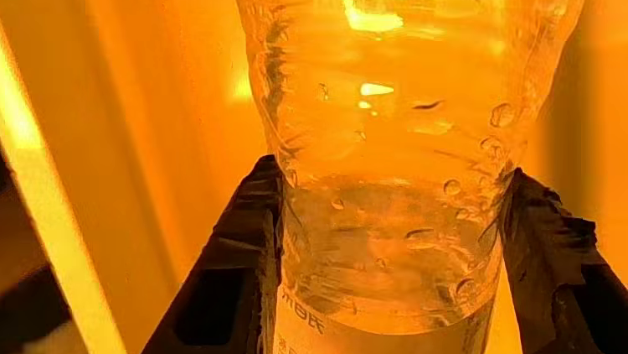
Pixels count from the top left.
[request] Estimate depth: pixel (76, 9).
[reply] 9.5 inches
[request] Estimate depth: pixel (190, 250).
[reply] 11.7 inches
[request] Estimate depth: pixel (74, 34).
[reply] 9.3 inches
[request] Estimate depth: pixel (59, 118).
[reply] 8.7 inches
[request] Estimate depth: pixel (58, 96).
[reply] 8.7 inches
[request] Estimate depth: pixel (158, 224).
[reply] 10.8 inches
